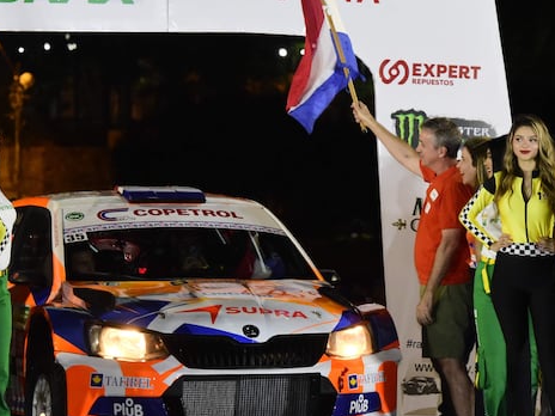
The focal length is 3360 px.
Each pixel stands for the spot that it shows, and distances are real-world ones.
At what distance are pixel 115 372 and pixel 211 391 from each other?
0.54 m

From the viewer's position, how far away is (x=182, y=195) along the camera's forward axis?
2210 centimetres

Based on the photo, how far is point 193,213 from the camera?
21.6 metres

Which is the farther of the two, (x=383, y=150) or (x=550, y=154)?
(x=383, y=150)

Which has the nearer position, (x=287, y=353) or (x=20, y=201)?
(x=287, y=353)

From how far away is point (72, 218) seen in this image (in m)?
21.2

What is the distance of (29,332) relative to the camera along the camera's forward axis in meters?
20.3

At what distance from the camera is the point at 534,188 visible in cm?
1913

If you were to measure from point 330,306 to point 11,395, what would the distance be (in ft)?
9.03

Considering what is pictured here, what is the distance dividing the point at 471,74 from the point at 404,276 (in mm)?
1577

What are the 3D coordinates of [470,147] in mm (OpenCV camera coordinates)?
(1240, -388, 21577)

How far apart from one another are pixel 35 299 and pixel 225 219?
68.9 inches

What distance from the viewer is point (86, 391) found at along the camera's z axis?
60.8ft

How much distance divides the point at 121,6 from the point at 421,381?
347 cm

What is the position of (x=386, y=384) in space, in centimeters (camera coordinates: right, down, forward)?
(63, 101, 1933)

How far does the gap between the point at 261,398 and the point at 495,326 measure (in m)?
1.66

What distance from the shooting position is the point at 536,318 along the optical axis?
62.9 ft

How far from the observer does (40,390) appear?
19.8 m

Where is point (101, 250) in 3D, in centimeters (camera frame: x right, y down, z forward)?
(-110, 26, 2091)

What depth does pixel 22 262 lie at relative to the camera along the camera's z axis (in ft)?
73.3

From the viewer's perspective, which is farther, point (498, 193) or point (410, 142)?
point (410, 142)
